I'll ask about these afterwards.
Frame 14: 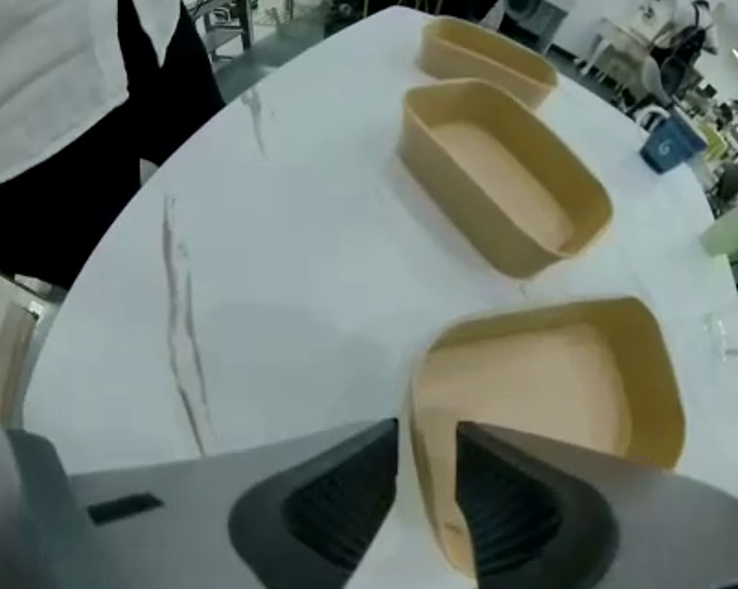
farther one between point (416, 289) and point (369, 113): Point (369, 113).
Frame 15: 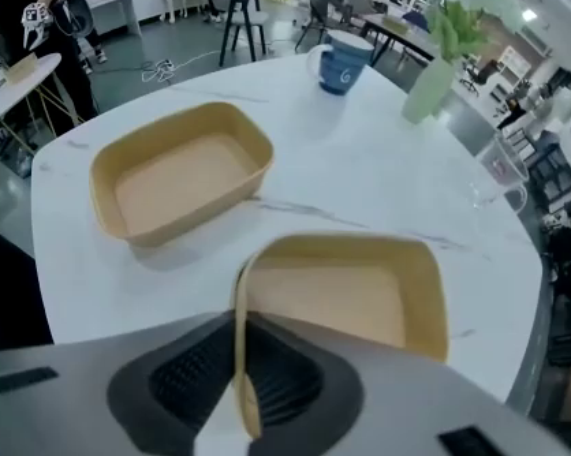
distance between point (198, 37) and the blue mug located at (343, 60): 269 cm.
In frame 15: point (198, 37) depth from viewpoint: 171 cm.
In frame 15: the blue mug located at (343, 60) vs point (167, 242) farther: The blue mug located at (343, 60).
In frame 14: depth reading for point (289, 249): 18 cm.
